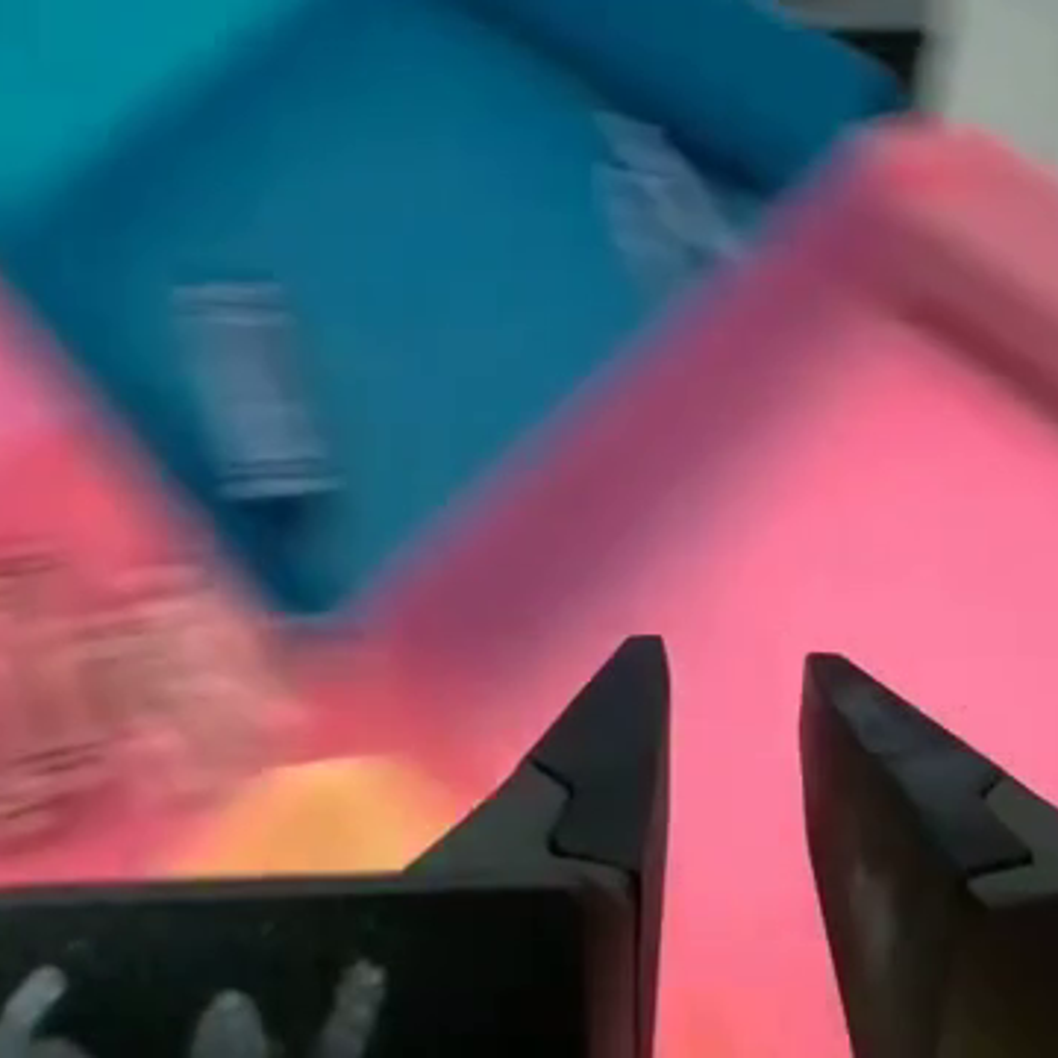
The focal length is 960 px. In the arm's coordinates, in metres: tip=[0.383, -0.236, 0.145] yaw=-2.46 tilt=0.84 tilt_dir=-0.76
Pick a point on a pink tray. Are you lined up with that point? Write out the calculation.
Pink tray: pixel (974, 445)
Spot straight below the gripper: (767, 863)
Error right in the image: about 0.062 m
Error up in the image: about 0.107 m
Image right, in the arm's axes = (cos(yaw), sin(yaw)) = (cos(-2.46), sin(-2.46)) = (-0.777, -0.630)
Image up, in the arm's axes = (-sin(yaw), cos(yaw)) = (0.630, -0.777)
Move = error right * image right + error up * image up = 0.062 * (-0.777, -0.630) + 0.107 * (0.630, -0.777) = (0.019, -0.122) m
Target = tip + move = (0.383, -0.236) + (0.019, -0.122) = (0.402, -0.358) m
Length of the move = sqrt(0.019^2 + (-0.122)^2) = 0.123 m
Lined up (within 0.02 m)? 0.123 >= 0.02, so no
